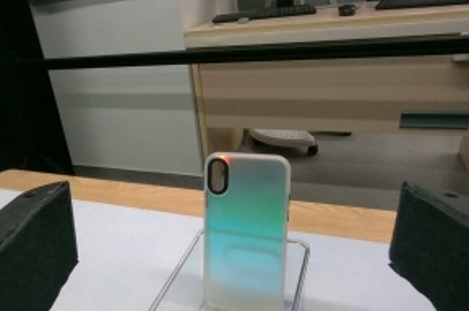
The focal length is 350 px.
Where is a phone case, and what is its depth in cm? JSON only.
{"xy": [247, 191], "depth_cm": 29.7}
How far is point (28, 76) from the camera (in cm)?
149.4
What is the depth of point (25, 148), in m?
1.571
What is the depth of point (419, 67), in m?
1.185
